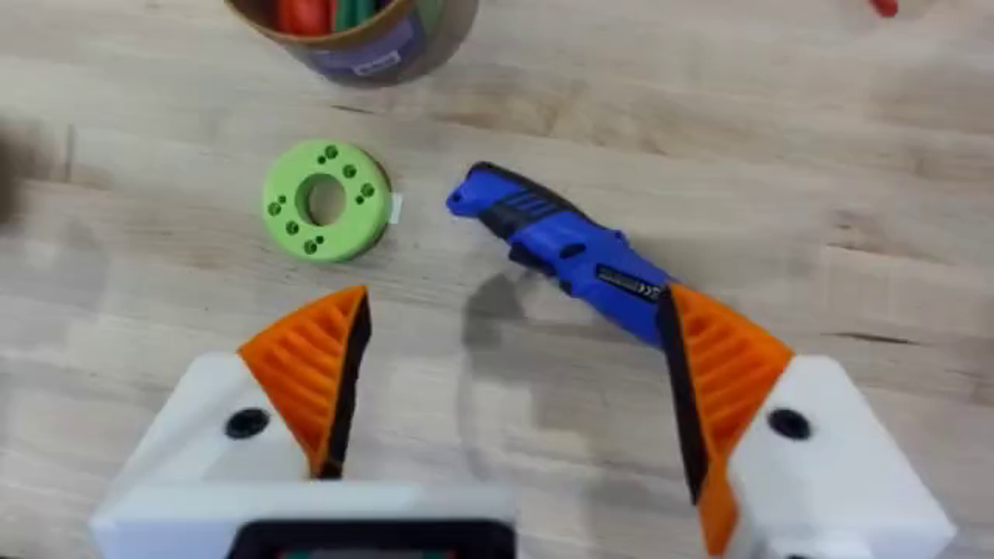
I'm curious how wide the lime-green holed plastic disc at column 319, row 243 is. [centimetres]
9
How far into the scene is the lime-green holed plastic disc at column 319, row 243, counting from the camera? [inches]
16
